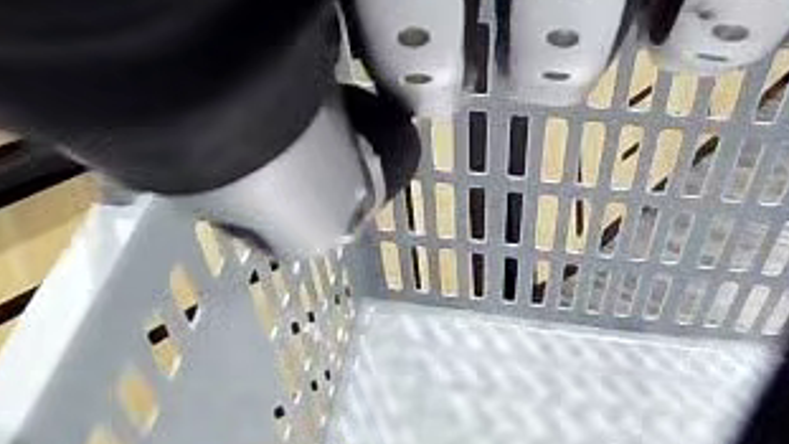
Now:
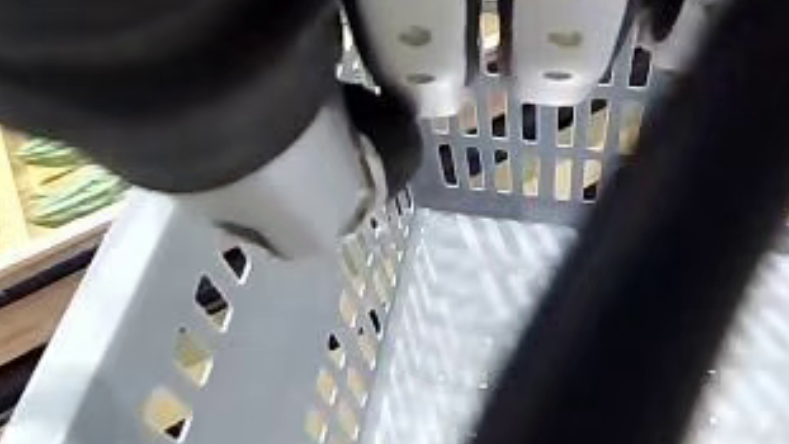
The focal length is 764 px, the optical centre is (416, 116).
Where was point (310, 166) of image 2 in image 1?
on the gripper
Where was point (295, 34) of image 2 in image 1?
on the gripper
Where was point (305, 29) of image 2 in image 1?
on the gripper
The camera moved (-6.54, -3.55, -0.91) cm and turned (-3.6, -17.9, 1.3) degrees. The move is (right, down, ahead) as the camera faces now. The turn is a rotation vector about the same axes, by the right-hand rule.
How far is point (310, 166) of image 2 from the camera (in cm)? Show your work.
Match in image 1: it moves with the camera, so can't triangulate
Estimated depth ≈ 9.1 cm
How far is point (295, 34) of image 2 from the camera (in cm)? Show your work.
Match in image 1: it moves with the camera, so can't triangulate
Estimated depth ≈ 7.1 cm
